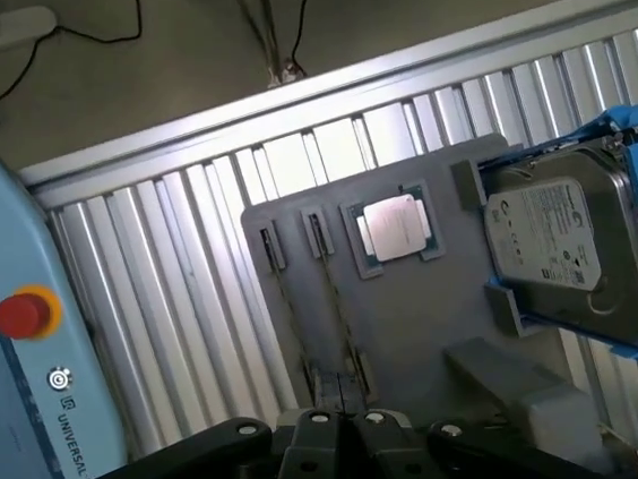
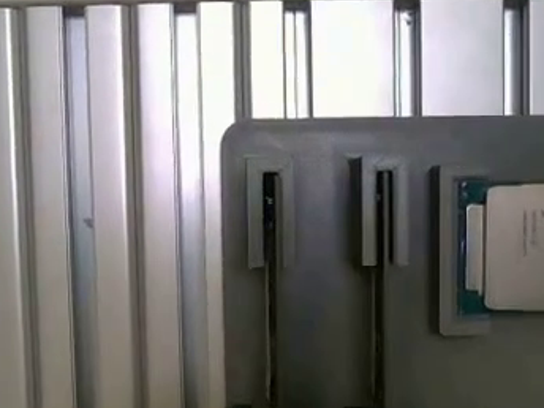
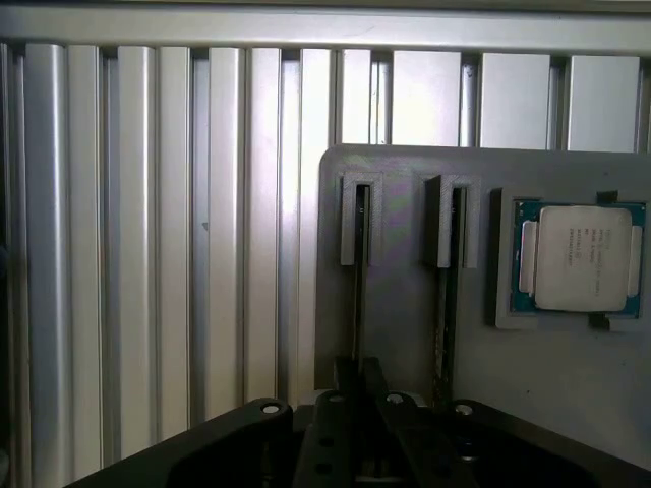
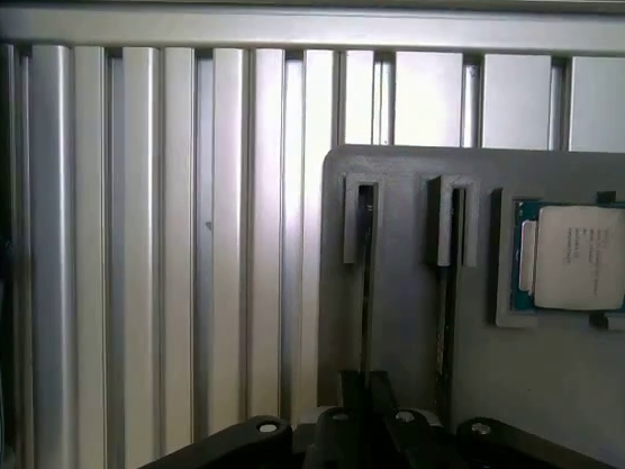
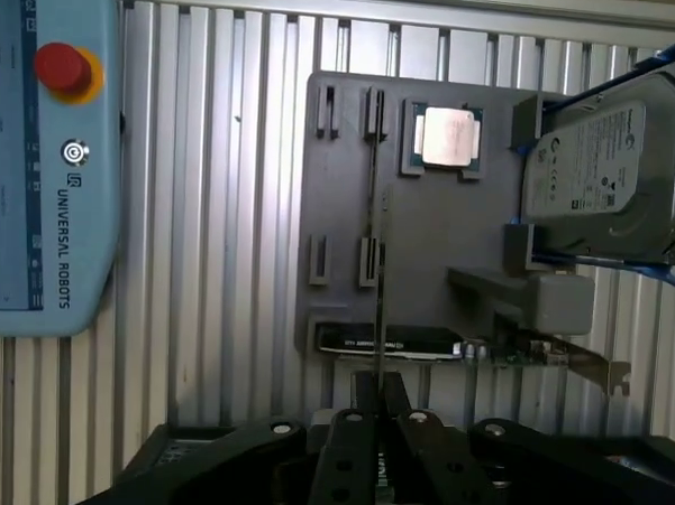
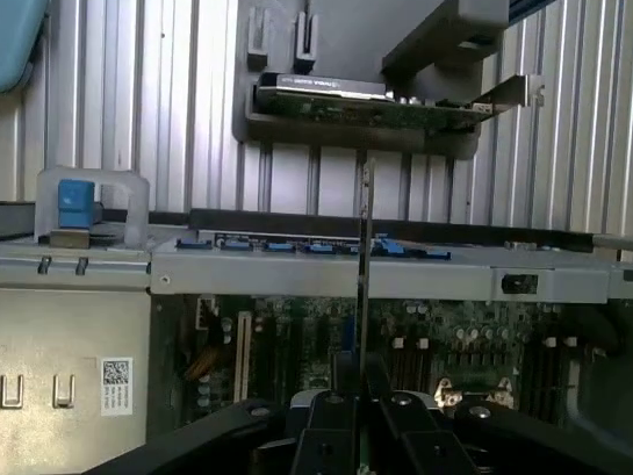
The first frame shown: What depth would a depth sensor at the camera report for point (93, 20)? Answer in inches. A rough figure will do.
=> 45 inches
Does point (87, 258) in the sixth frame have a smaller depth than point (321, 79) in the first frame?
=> yes
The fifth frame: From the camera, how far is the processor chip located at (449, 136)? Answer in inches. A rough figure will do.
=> 13 inches
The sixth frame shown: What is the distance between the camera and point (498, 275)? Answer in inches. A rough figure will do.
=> 9 inches
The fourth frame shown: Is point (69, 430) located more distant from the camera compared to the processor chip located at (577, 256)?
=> yes
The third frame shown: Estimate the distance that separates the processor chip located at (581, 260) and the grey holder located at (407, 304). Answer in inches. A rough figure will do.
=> 3 inches
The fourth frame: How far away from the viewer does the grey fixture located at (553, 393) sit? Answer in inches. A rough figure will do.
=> 7 inches
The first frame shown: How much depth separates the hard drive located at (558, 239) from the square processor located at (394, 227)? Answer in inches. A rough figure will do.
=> 3 inches
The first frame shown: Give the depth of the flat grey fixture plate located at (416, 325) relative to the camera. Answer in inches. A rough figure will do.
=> 13 inches
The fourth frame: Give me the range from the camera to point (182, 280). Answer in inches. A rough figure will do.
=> 8 inches
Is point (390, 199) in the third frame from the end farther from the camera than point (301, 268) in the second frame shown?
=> no
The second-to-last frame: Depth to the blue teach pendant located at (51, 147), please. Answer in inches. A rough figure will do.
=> 11 inches
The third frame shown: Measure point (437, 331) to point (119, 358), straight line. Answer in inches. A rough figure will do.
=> 6 inches
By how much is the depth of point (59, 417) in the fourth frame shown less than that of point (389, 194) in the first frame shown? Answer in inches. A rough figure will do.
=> 5 inches
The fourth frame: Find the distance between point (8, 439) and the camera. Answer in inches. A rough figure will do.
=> 8 inches
